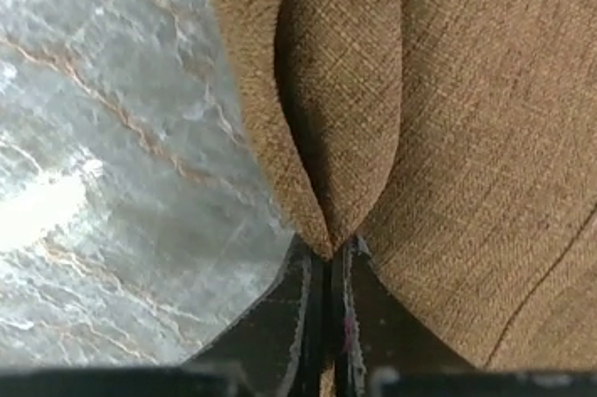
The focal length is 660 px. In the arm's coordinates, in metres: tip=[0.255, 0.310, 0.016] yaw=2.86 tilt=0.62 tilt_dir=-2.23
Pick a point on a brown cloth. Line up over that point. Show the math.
Brown cloth: pixel (549, 4)
Spot straight below the gripper: (325, 242)
Gap right in the image: about 0.050 m
Gap up in the image: about 0.053 m
Image right, in the arm's axes = (cos(yaw), sin(yaw)) = (cos(2.86), sin(2.86)) = (-0.961, 0.278)
Image up, in the arm's axes = (-sin(yaw), cos(yaw)) = (-0.278, -0.961)
Move = gap right * image right + gap up * image up = 0.050 * (-0.961, 0.278) + 0.053 * (-0.278, -0.961) = (-0.063, -0.037) m
New position = tip + move = (0.255, 0.310) + (-0.063, -0.037) = (0.192, 0.273) m
Distance to move = sqrt((-0.063)^2 + (-0.037)^2) = 0.073 m
Already lined up (within 0.02 m)? 0.073 >= 0.02, so no
